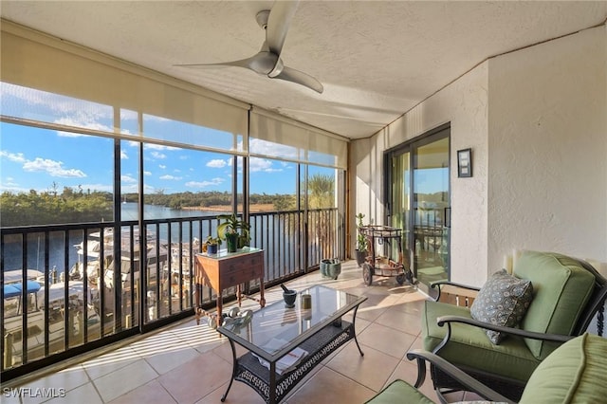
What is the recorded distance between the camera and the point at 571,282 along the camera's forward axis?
1.42 metres

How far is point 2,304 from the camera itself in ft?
5.98

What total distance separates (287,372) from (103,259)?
193cm

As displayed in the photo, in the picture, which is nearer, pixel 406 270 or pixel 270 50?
pixel 270 50

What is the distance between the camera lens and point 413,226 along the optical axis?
12.2 feet

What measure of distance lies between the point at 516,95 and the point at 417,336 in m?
2.25

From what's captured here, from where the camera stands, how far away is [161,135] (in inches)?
97.8

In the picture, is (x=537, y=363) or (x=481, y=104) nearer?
(x=537, y=363)

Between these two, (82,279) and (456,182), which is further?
(456,182)

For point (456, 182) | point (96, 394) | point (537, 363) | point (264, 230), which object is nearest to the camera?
point (537, 363)

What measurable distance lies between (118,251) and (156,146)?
1035mm

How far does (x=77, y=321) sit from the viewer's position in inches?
87.0

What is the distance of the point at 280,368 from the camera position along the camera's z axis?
1524 millimetres

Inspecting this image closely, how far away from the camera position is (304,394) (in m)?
1.71

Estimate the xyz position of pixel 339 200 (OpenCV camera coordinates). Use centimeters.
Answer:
(70, -3, 508)

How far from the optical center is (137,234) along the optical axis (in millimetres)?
2447

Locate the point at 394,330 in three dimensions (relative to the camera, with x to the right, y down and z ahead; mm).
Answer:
(879, 1248, 2514)

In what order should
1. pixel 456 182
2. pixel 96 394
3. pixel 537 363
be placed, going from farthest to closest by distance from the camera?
pixel 456 182, pixel 96 394, pixel 537 363

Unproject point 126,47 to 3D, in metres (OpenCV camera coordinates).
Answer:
(-1.38, -1.21, 2.03)

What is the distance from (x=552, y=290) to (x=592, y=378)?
1091 millimetres

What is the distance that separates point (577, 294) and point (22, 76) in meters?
3.71

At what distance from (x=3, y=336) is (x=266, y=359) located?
77.7 inches

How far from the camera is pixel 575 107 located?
6.38 feet
